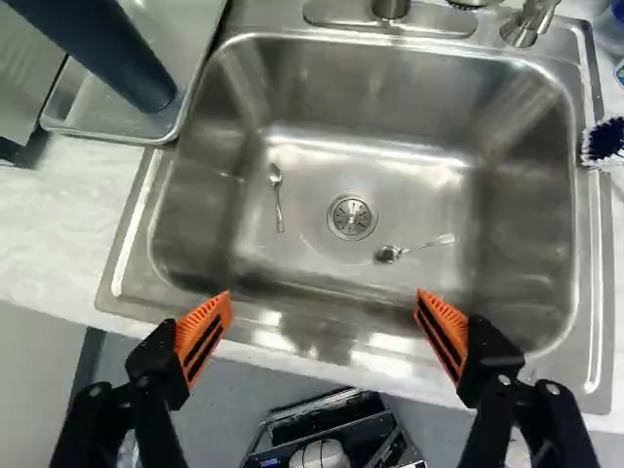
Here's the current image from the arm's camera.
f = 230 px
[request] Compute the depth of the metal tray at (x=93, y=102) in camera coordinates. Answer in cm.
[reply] 36.0
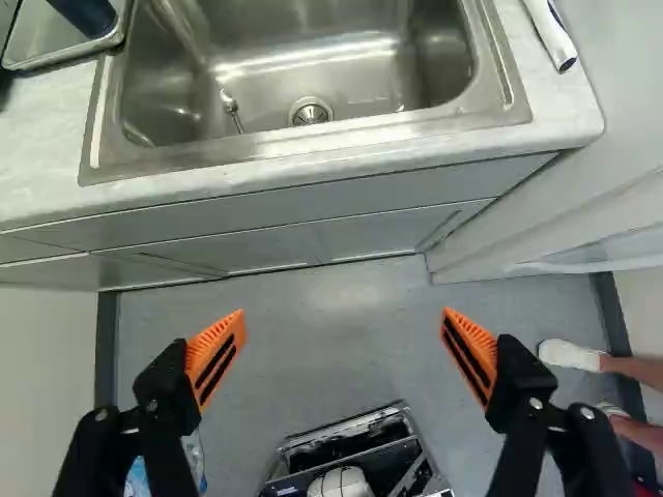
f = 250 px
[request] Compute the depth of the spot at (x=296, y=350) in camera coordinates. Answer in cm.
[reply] 115.2
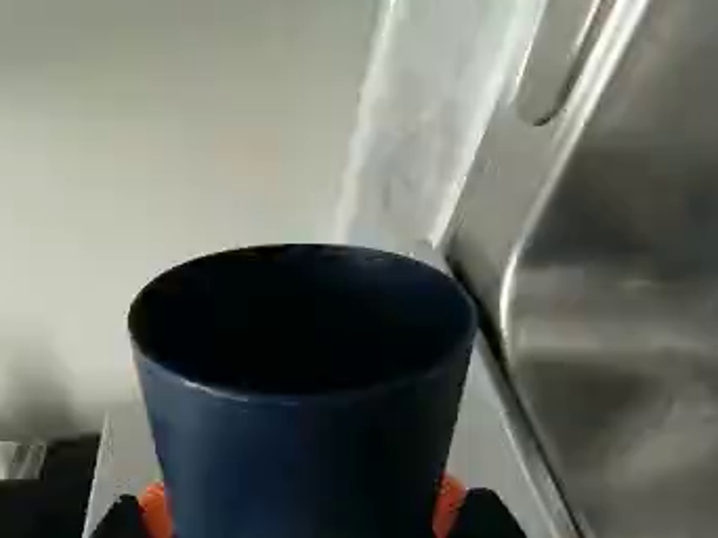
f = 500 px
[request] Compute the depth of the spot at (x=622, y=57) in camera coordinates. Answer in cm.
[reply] 31.6
